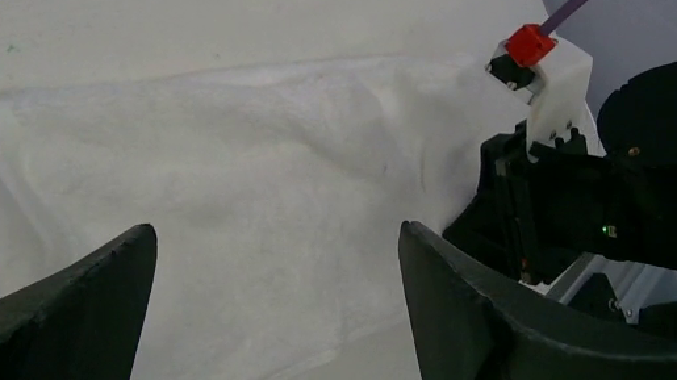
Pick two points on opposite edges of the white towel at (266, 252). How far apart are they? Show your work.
True size: about 22.2 cm
Edge pixels: (247, 68), (279, 379)
Size in the image = sqrt((279 - 247)^2 + (379 - 68)^2) = 313 px
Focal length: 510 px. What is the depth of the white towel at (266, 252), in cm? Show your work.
Distance from the camera = focal length * true size / size in the image = 510 * 22.2 / 313 = 36.2 cm
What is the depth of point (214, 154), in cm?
35.3
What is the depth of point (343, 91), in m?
0.426
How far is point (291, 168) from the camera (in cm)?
38.3
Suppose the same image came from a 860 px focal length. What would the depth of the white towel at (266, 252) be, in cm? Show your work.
Distance from the camera = focal length * true size / size in the image = 860 * 22.2 / 313 = 61.0 cm
